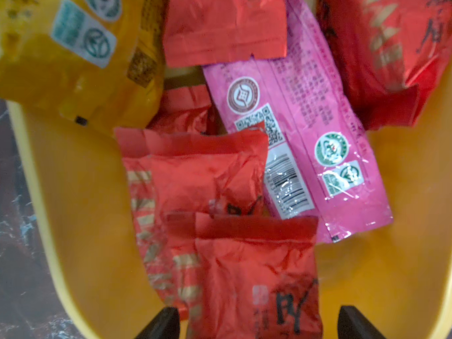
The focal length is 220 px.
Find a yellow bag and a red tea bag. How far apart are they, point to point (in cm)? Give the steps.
Yellow bag: pixel (82, 63), depth ~ 7.6 cm
Red tea bag: pixel (222, 26), depth ~ 9.4 cm
Offset in the image plane ~ 5.1 cm
Depth offset = 9.4 - 7.6 = 1.8 cm
Straight-line distance = sqrt(offset in the image plane**2 + depth offset**2) = sqrt(5.1**2 + 1.8**2) = 5.4 cm
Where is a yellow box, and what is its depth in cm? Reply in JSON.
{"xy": [394, 271], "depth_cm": 10.7}
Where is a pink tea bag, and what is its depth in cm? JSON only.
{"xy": [323, 181], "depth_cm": 10.1}
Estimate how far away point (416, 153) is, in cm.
9.1
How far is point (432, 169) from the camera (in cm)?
8.3
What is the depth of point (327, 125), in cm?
9.4
